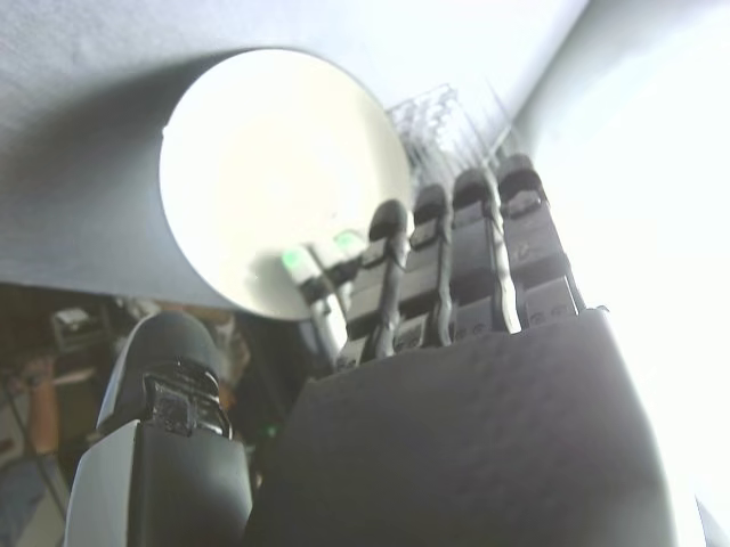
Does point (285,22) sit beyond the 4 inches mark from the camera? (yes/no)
Yes

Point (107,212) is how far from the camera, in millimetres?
Close to 303 millimetres.

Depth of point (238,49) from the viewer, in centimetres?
Roughly 22.2 centimetres from the viewpoint.

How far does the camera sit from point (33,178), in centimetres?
Around 23.4 centimetres.

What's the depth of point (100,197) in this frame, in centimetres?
Somewhere near 28.4 centimetres.

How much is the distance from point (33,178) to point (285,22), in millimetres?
Roughly 188 millimetres in a straight line.

